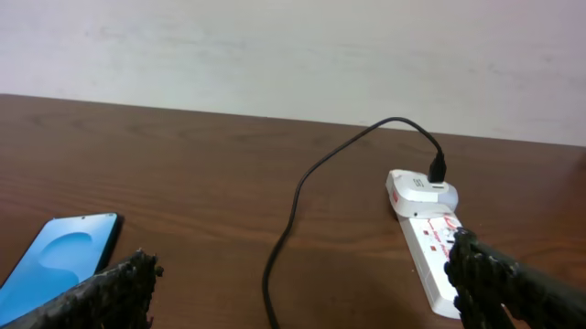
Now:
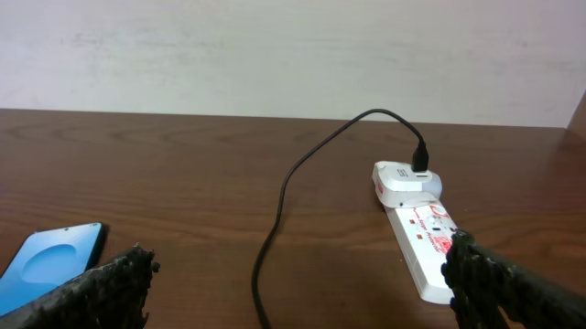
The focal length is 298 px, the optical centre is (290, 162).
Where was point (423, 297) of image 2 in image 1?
[434, 310]
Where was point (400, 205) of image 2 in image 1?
[414, 215]
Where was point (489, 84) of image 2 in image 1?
[509, 98]
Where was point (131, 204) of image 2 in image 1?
[146, 197]
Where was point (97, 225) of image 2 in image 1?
[113, 215]
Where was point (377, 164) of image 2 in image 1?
[392, 173]
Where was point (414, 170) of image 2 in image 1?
[430, 180]
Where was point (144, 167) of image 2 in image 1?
[159, 162]
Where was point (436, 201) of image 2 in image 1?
[451, 213]
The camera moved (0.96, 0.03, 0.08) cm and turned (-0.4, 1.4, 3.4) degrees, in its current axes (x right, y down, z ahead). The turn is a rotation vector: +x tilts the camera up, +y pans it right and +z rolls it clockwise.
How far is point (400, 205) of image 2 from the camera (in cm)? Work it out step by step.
In image 1: (414, 215)
Lens distortion: small
Corrected for the turn = (414, 215) rotated by (0.4, -1.4, -3.4) degrees = (408, 205)
Disparity in x = 408 - 400 = 8 px, too small to triangulate
Estimated depth ≈ 32.9 cm
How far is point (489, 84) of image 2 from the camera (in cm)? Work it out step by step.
In image 1: (509, 98)
Lens distortion: small
Corrected for the turn = (509, 98) rotated by (0.4, -1.4, -3.4) degrees = (494, 84)
Disparity in x = 494 - 489 = 5 px, too small to triangulate
Estimated depth ≈ 55.9 cm
